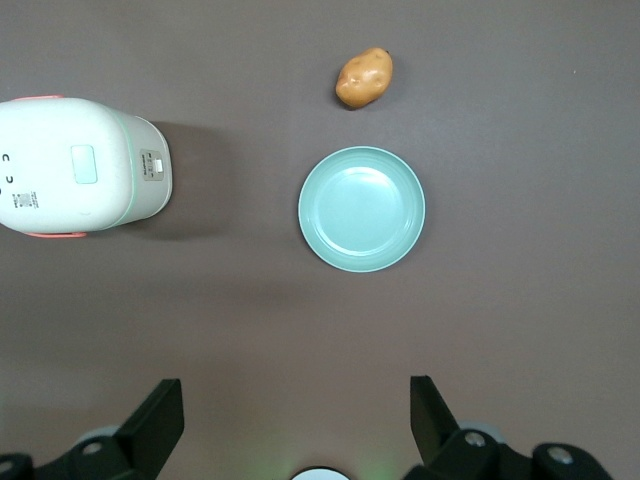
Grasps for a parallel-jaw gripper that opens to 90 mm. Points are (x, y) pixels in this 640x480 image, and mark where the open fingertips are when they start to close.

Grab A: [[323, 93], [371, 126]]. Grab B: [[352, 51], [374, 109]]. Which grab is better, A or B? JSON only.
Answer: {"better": "B", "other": "slips"}

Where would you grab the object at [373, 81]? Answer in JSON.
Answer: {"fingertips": [[350, 54], [378, 106]]}

